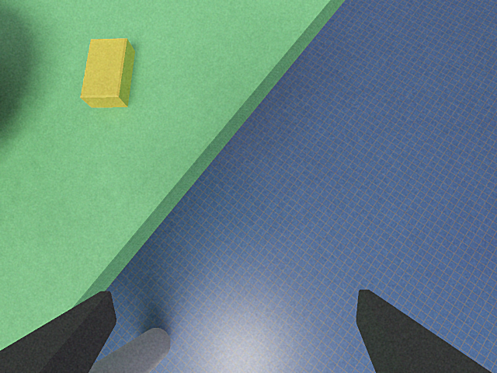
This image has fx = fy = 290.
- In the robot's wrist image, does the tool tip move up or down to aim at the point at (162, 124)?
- up
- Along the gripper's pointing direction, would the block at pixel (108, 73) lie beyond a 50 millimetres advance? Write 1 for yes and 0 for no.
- 1
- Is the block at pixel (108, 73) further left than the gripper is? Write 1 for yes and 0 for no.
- 1
